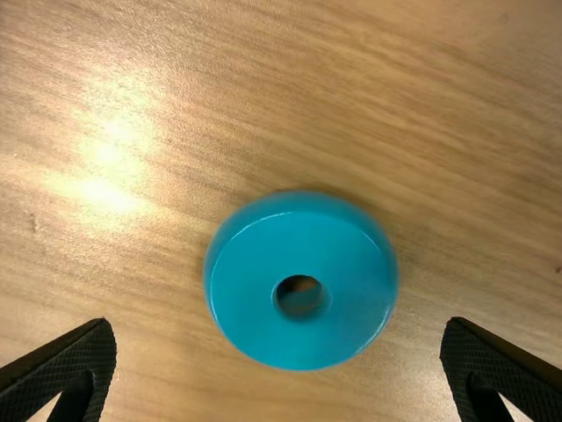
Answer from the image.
The distance between the lens and pixel <213, 250> is 10.7 centimeters.
Pixel <437, 88> appears at a camera distance of 10.3 centimeters.
The photo places pixel <450, 15> at a depth of 9.7 centimeters.
The photo places pixel <320, 207> at a depth of 9.9 centimeters.
The distance from the camera to pixel <435, 159> is 11.0 centimeters.
In camera coordinates, pixel <166, 43> has a depth of 10.3 centimeters.
From the viewpoint of this photo, pixel <291, 27> is 10.0 centimeters away.
